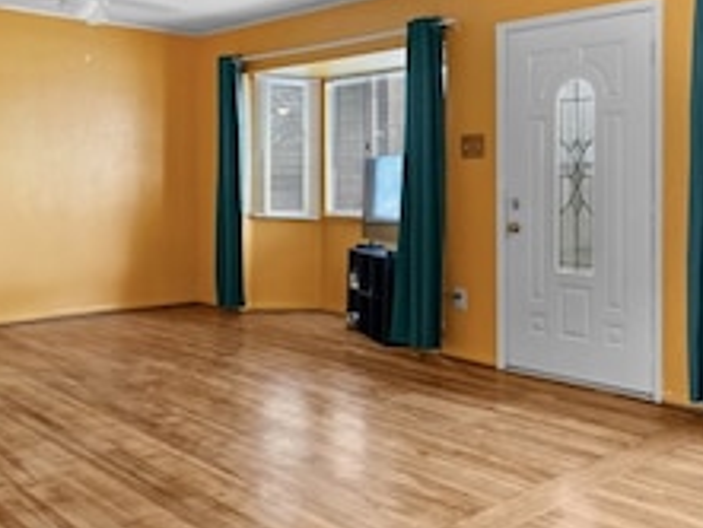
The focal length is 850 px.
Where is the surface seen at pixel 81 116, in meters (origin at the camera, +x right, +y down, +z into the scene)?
(-2.31, -1.27, 7.14)

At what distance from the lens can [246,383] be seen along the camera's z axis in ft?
16.3

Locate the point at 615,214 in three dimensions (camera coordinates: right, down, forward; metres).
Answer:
(1.46, -0.28, 4.74)

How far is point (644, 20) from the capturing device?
4.50 m

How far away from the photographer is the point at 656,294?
15.0 feet

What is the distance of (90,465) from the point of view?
11.6 feet

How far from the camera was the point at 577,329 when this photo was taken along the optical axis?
16.3 ft

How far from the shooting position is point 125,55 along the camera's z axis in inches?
290

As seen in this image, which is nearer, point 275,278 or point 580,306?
point 580,306

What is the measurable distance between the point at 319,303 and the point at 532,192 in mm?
3095

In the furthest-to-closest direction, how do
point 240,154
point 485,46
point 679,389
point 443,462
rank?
point 240,154, point 485,46, point 679,389, point 443,462

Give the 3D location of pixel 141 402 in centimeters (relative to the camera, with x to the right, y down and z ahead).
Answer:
(-111, 72, 451)

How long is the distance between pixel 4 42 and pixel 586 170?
4609 millimetres

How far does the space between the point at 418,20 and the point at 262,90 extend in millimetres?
2336

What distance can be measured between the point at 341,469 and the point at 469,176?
2635mm

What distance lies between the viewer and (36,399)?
15.0ft

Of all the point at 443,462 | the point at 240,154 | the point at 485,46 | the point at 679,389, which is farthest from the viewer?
the point at 240,154

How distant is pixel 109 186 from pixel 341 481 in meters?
4.77

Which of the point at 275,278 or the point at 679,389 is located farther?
the point at 275,278

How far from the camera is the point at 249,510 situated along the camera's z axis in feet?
10.1

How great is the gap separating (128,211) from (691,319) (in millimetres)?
4948

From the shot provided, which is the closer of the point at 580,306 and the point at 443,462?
the point at 443,462

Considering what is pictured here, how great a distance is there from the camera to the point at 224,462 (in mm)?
3586
